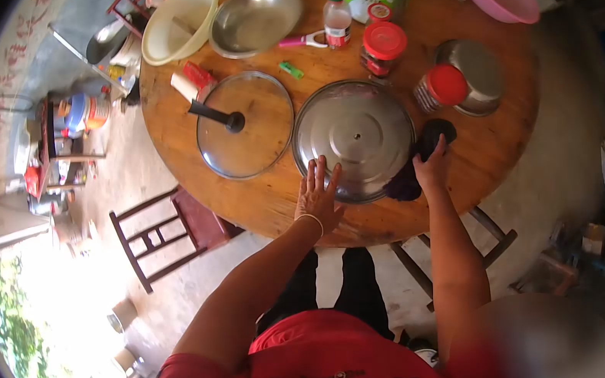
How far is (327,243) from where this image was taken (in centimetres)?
64.4

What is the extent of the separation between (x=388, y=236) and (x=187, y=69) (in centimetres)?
76.9

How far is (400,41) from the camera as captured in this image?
1.384 feet

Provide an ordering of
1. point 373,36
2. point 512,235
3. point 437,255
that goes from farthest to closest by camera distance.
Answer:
point 512,235 > point 373,36 > point 437,255

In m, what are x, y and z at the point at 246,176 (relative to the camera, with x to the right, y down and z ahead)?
(-0.155, -0.034, 0.643)

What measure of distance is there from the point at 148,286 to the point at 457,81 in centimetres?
121.8

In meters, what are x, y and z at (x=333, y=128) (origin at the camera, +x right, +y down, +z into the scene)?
(0.069, -0.139, 0.522)

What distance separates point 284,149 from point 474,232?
1144 mm

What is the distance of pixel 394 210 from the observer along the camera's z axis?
0.59 m

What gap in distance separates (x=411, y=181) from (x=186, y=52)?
75.7 centimetres

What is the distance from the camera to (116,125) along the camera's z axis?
1543mm

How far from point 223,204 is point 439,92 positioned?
2.044 feet

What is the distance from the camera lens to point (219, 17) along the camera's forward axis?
55.1cm

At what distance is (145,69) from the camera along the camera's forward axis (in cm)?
70.7

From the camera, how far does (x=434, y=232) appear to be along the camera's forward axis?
1.231ft

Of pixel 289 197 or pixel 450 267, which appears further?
pixel 289 197

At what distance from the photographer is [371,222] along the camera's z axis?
23.65 inches

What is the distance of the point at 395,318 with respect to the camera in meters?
1.21

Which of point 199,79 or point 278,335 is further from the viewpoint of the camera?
point 199,79

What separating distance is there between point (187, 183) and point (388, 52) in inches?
26.12

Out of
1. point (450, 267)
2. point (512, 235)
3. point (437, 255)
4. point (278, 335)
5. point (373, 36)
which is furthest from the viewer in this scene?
point (512, 235)

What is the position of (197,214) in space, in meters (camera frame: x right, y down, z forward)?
(-0.526, 0.122, 1.086)
